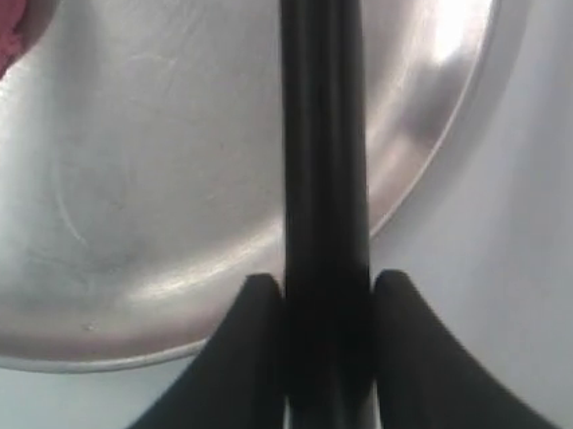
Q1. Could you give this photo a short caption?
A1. Gripper over a metal dish

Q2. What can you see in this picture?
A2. A dark gripper and a long black bar are in front of a shiny, round-edged metal dish, with a bit of something red at the upper left.

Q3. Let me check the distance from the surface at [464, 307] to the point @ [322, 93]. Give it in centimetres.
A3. 13.0 centimetres

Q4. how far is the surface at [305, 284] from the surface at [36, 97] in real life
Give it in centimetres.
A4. 15.3 centimetres

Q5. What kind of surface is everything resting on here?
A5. A plain, pale grey surface

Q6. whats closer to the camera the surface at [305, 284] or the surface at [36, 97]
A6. the surface at [305, 284]

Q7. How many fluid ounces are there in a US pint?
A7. There are 16 US fluid ounces in a US pint.

